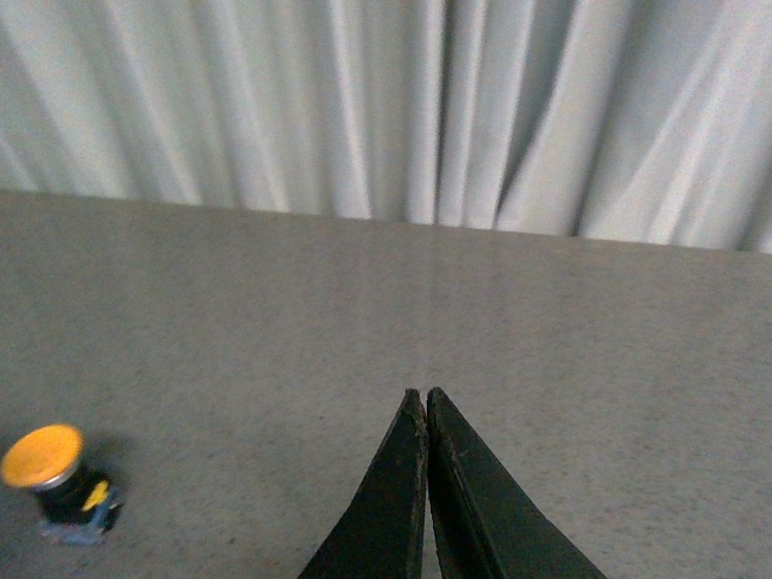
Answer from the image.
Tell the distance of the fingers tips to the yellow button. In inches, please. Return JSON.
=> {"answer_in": 10.4}
